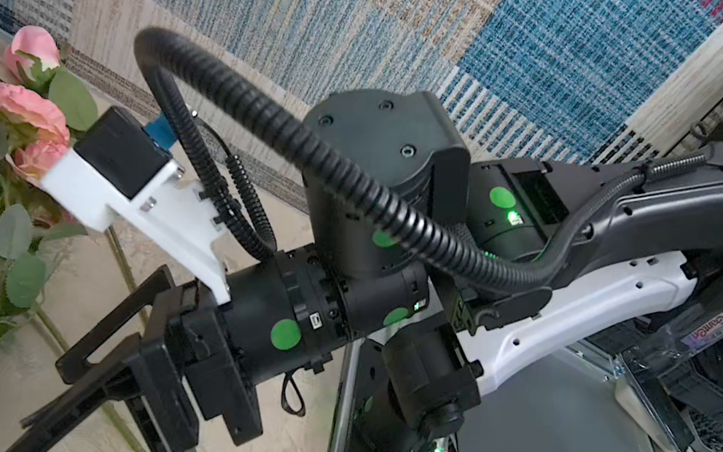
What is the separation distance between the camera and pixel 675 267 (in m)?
0.358

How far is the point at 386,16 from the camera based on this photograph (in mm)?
561

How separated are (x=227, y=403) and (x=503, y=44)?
0.489 m

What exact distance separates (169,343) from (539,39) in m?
0.510

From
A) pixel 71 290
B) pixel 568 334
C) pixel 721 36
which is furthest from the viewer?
pixel 721 36

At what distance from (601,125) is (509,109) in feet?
0.383

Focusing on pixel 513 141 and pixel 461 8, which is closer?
pixel 461 8

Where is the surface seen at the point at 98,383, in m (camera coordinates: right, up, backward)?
(-0.103, -0.059, -0.196)

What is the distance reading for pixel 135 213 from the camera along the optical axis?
8.69 inches

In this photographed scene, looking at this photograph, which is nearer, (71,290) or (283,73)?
(71,290)

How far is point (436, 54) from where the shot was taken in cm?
57.4

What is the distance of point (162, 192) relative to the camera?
22.6 centimetres

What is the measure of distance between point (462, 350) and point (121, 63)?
1.770 feet

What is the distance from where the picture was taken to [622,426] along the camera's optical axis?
2.351 feet

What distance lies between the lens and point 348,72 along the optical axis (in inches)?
23.61

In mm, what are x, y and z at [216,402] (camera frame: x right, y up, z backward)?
(-61, -71, -208)

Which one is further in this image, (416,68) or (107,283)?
(416,68)

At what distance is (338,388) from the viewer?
497mm

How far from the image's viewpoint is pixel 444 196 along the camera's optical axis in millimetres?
209

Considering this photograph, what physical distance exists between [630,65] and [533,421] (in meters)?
0.423

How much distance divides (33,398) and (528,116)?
558mm

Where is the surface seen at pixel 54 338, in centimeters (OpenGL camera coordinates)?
(-23.8, -8.4, -39.1)

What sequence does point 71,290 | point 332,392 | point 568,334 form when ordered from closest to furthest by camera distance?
1. point 568,334
2. point 71,290
3. point 332,392
